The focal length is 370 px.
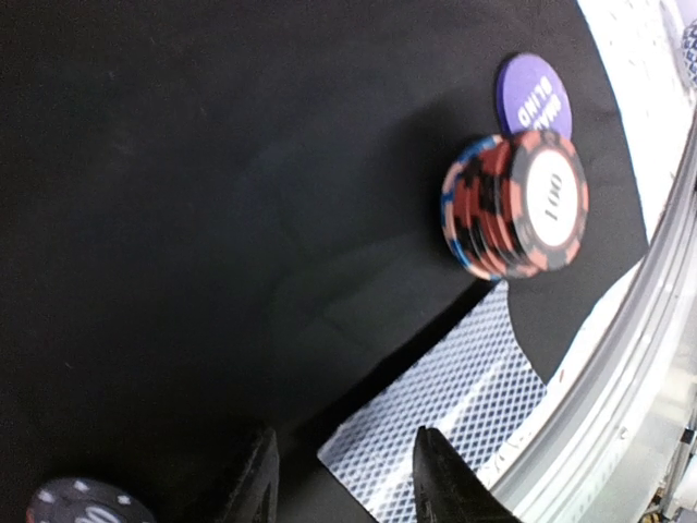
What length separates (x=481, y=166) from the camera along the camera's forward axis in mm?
90

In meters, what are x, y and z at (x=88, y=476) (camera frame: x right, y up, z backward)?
(-0.067, -0.058, -0.069)

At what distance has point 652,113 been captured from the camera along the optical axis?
0.693 feet

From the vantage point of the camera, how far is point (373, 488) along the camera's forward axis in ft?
0.347

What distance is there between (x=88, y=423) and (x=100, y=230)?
0.048 m

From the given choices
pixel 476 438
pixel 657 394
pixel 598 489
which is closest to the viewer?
pixel 476 438

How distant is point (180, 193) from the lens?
0.079m

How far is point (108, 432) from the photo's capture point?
73 mm

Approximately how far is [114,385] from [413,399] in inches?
3.36

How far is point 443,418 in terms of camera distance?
0.114 metres

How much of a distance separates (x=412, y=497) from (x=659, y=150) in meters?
0.307

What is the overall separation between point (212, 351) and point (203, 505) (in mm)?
38

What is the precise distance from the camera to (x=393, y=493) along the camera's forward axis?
10.7 cm

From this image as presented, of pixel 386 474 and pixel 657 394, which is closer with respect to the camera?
pixel 386 474

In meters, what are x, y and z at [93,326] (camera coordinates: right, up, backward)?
(-0.058, -0.016, -0.071)

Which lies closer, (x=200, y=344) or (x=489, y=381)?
(x=200, y=344)

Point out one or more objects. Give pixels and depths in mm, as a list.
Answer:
- face-down card (447,404): 115 mm
- purple disc (534,92): 125 mm
- table rail (643,361): 226 mm
- black mat (164,218): 78 mm
- dark chip (76,505): 65 mm

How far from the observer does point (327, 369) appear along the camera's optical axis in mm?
99
